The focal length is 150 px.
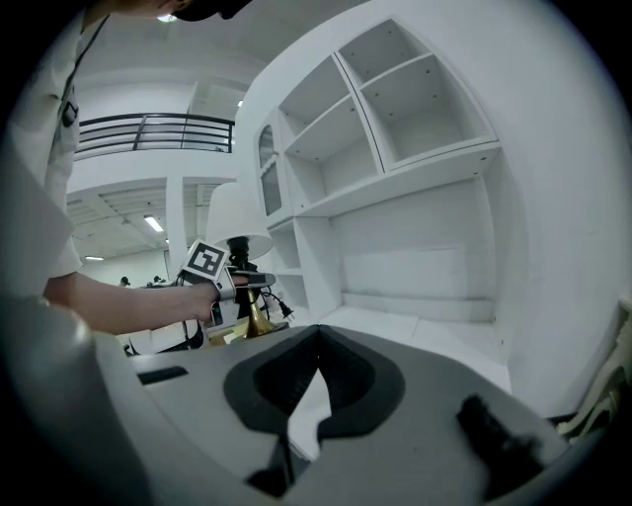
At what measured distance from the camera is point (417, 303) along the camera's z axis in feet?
1.748

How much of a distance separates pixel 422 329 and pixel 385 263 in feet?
1.011

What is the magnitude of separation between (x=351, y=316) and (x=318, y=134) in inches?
32.77

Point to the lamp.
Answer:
(241, 219)

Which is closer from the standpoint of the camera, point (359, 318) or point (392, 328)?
point (392, 328)

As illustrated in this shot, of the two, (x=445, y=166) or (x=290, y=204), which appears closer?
(x=445, y=166)

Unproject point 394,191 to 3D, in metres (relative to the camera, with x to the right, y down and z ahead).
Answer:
(0.271, -0.214, 0.474)

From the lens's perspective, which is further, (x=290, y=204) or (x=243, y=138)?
(x=243, y=138)

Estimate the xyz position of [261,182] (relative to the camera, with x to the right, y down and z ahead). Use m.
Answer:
(-0.334, -0.408, 0.802)

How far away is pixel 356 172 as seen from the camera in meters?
0.652

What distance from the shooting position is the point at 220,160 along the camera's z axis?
1.864 metres

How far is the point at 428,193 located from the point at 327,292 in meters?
0.624

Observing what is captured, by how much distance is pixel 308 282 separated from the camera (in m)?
0.671

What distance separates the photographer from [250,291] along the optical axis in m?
0.289

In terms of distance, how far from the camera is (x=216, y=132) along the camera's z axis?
6.379 ft

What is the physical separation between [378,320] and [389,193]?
514 millimetres

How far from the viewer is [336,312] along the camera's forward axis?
734 mm

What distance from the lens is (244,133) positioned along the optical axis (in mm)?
1640
